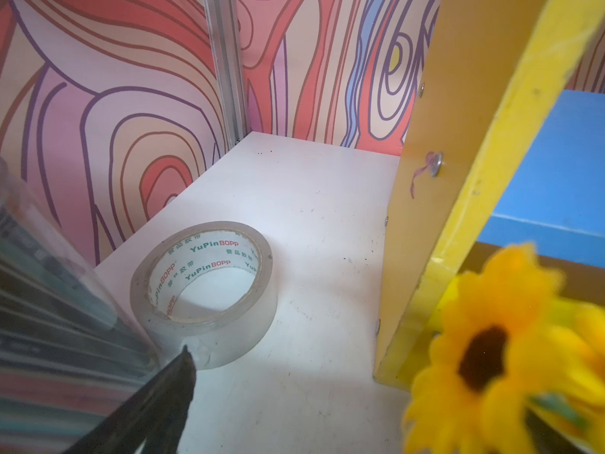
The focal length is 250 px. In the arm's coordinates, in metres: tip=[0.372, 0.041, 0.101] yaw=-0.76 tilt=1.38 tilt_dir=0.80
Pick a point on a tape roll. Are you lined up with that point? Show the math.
Tape roll: pixel (211, 246)
Going straight down, the gripper lands at: (307, 443)
Gap right in the picture ≈ -0.090 m
Gap up in the picture ≈ 0.122 m
Picture right, in the arm's axes = (cos(yaw), sin(yaw)) = (cos(-0.76), sin(-0.76)) = (0.725, -0.689)
Picture up, in the arm's axes = (-sin(yaw), cos(yaw)) = (0.689, 0.725)
Move = gap right × picture right + gap up × picture up = -0.090 × (0.725, -0.689) + 0.122 × (0.689, 0.725) = (0.019, 0.150) m
Goal = tip + move = (0.372, 0.041) + (0.019, 0.150) = (0.391, 0.191) m
Length of the move = √(0.019² + 0.150²) = 0.151 m
Lined up (within 0.02 m)? 0.151 ≥ 0.02, so no
